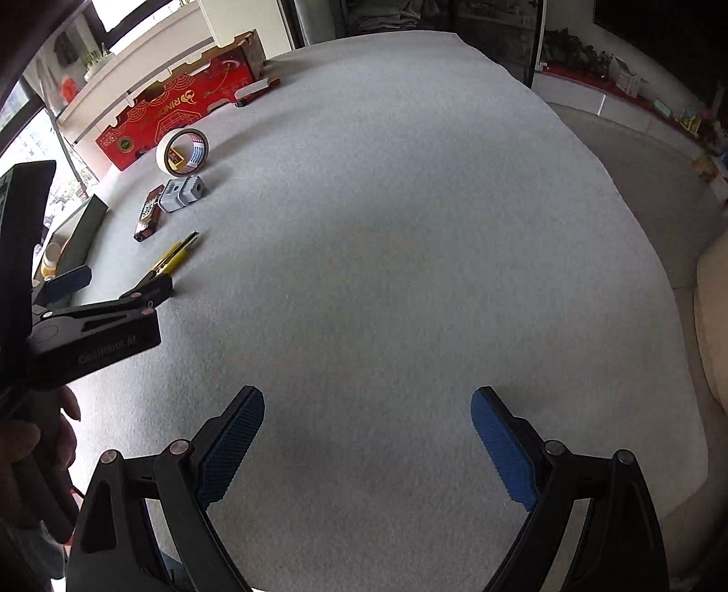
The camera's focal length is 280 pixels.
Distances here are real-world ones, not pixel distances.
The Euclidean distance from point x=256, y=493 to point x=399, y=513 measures 7cm.
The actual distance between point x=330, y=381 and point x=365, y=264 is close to 6cm.
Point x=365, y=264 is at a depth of 15cm.
